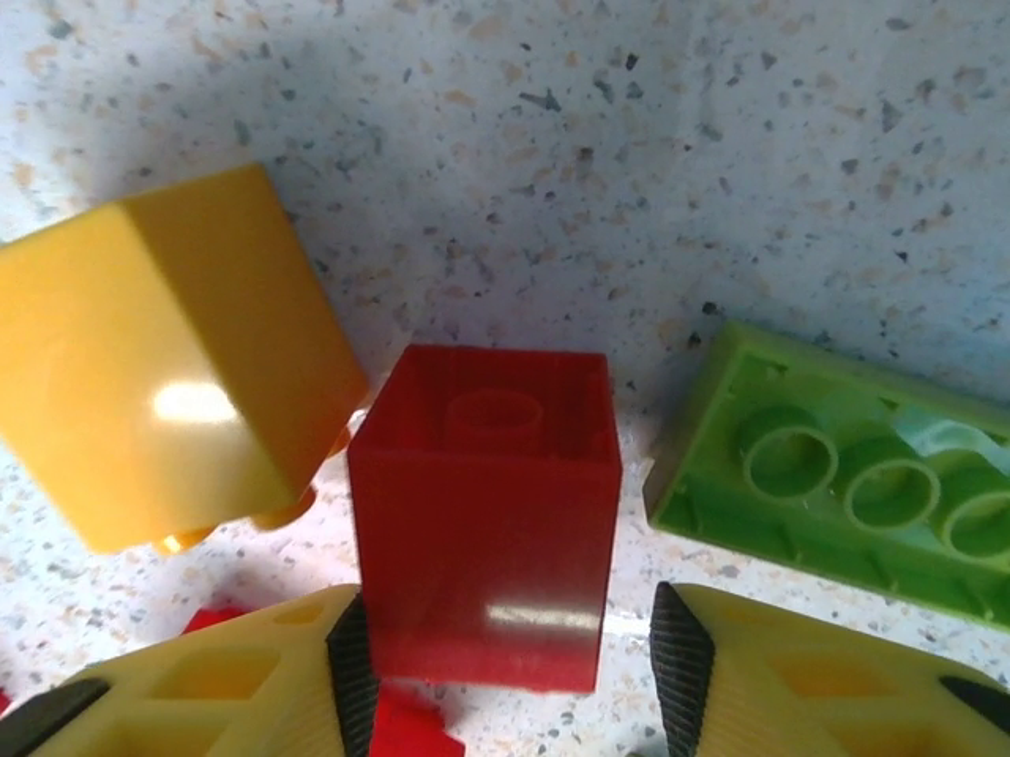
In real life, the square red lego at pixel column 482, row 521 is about 4.8 cm long.
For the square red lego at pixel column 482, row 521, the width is 3.1 cm.
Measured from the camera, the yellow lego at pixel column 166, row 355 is 6.6 cm away.
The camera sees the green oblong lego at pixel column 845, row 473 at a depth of 9.0 cm.
